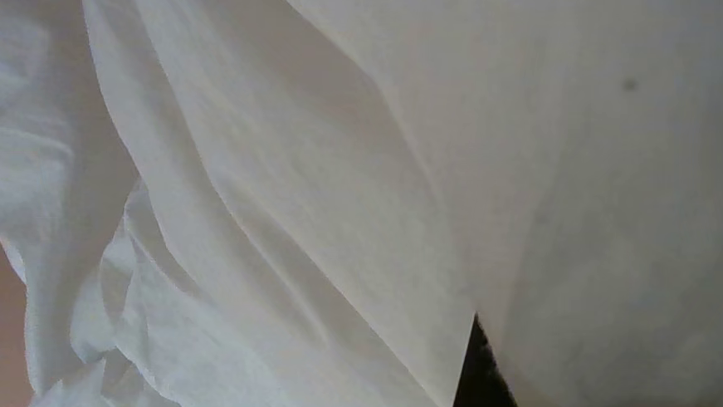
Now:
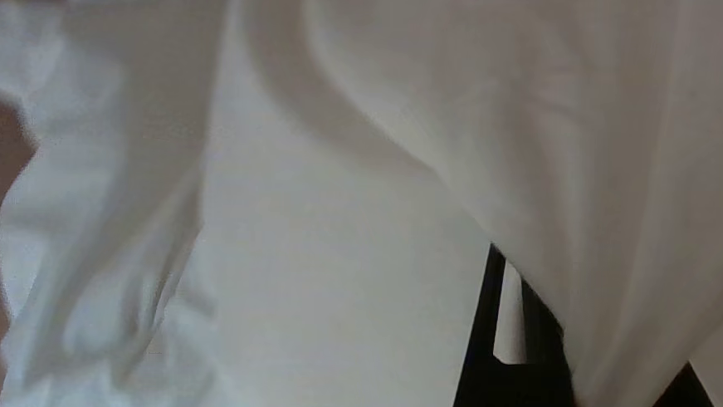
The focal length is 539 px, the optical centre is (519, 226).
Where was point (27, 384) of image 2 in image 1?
[44, 391]
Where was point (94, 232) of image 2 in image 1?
[62, 231]
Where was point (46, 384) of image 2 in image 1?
[59, 392]
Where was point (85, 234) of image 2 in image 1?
[53, 234]
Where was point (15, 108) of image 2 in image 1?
out of view
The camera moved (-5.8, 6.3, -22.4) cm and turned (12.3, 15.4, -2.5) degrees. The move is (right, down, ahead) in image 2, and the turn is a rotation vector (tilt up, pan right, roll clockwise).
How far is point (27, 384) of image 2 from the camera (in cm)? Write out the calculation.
In image 1: (44, 391)
Lens distortion: too large to triangulate
Depth ≈ 53.7 cm
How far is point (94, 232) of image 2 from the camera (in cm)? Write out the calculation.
In image 1: (62, 231)
Lens distortion: too large to triangulate
Depth ≈ 54.7 cm
